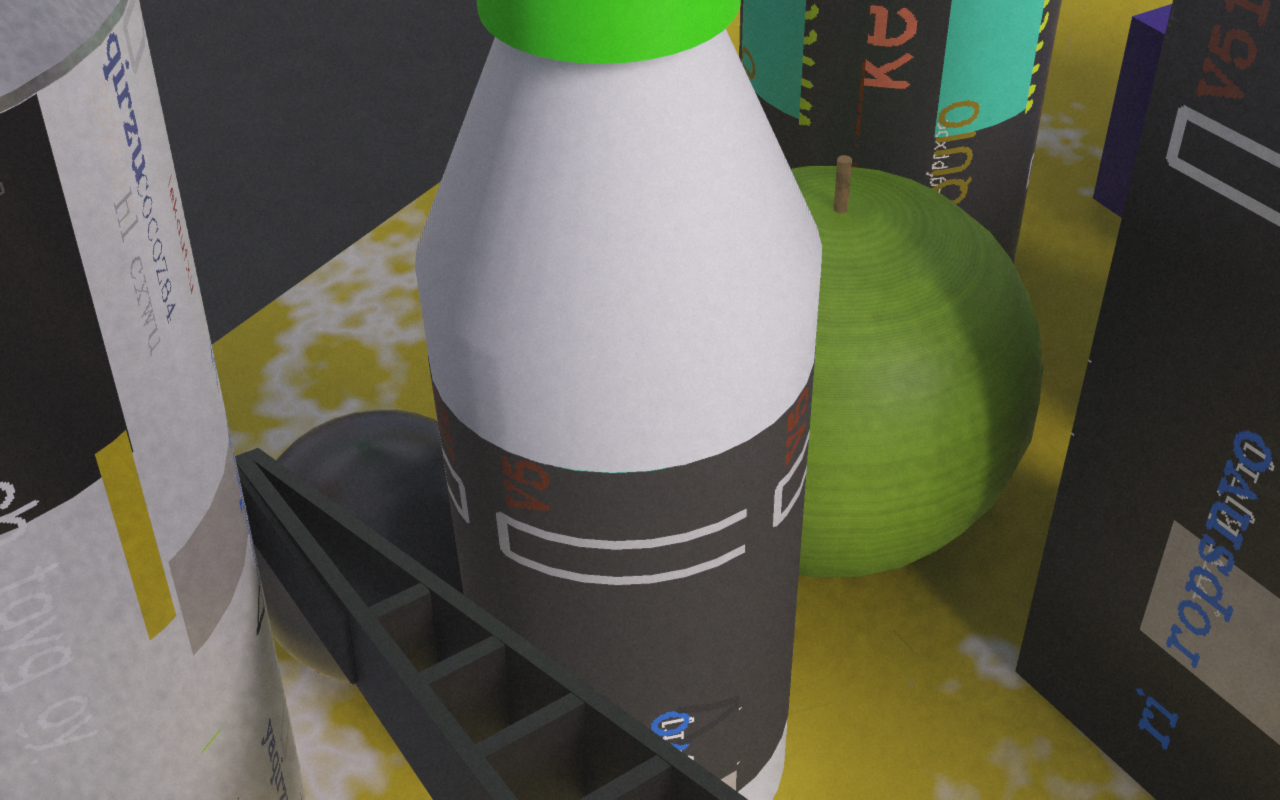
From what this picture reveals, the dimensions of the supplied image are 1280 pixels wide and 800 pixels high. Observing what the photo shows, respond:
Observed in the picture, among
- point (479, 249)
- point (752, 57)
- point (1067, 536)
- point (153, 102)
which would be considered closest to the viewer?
point (153, 102)

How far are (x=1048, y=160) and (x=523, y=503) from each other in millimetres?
262

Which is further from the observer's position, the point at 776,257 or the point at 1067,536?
the point at 1067,536

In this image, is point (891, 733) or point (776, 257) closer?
point (776, 257)

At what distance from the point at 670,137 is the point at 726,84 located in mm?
10

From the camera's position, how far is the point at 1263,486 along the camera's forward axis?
0.199m

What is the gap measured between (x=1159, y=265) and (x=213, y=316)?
134.1cm

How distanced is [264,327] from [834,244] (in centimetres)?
16.2

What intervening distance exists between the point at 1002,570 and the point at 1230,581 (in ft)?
0.256

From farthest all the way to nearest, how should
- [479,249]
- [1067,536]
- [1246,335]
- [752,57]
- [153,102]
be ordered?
[752,57] → [1067,536] → [1246,335] → [479,249] → [153,102]

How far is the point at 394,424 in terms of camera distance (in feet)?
0.827

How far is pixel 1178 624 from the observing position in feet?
0.738

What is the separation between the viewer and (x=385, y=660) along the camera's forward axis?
0.432 ft

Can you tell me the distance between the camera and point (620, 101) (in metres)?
0.159

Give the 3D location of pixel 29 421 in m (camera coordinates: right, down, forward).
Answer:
(-0.045, 0.002, 0.106)

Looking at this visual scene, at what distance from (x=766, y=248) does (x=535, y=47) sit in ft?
0.121

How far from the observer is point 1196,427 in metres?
0.206

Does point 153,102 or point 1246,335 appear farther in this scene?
point 1246,335

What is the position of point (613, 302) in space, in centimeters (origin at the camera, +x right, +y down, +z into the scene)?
(-0.3, -1.1, 16.6)

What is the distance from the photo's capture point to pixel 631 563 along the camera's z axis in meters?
0.189

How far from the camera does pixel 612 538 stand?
18.6 cm

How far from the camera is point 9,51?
0.095 metres

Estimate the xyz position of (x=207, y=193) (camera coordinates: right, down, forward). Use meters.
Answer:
(-0.481, -0.229, 1.614)
